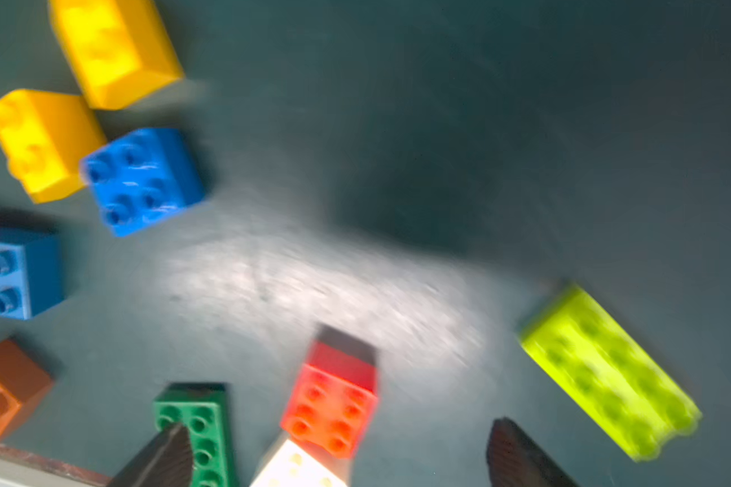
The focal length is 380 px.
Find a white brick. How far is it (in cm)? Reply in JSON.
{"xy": [301, 486], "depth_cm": 16.9}
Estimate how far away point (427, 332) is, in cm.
16.5
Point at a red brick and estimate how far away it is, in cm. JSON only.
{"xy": [332, 404], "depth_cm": 15.8}
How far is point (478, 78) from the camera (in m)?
0.142
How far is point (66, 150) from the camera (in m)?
0.150
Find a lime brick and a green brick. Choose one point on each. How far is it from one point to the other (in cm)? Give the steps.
Lime brick: pixel (608, 373), depth ≈ 14.9 cm
Green brick: pixel (205, 460), depth ≈ 18.3 cm
Offset in the image plane ≈ 17.7 cm
Depth offset = 18.3 − 14.9 = 3.4 cm
Distance = √(offset in the image plane² + depth offset²) = √(17.7² + 3.4²) = 18.0 cm
